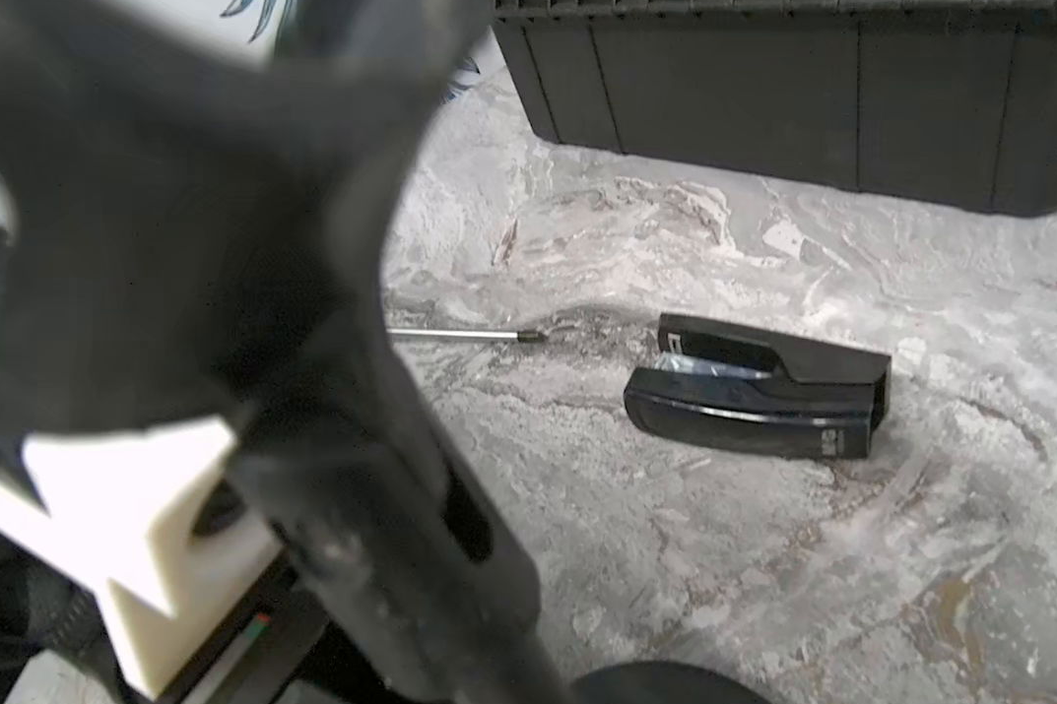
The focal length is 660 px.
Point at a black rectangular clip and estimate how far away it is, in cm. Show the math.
Location: (758, 391)
Edges: (636, 369), (884, 414)
Apparent span = √((884 - 636)² + (414 - 369)²) = 252 px
Physical span ≈ 10.2 cm
Distance = focal length × physical span / apparent span = 660 × 10.2 / 252 = 26.7 cm
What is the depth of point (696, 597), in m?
0.243
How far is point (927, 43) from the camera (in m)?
0.294
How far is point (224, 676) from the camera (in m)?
0.142
